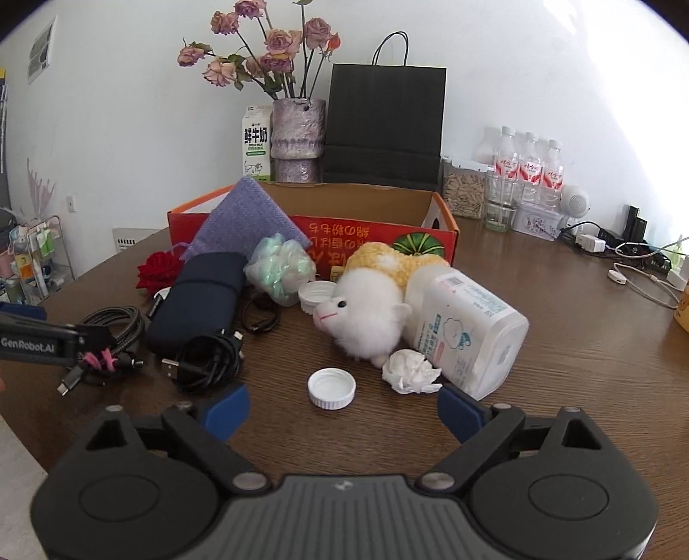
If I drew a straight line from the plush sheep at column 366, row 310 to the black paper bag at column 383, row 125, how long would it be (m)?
0.55 m
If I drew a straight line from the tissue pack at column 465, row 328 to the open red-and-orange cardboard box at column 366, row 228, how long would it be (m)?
0.16 m
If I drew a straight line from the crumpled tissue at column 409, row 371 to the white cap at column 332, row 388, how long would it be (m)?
0.05 m
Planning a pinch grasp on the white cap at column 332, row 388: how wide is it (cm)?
3 cm
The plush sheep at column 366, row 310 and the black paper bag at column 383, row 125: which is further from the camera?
The black paper bag
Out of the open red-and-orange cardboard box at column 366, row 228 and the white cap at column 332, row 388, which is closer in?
The white cap
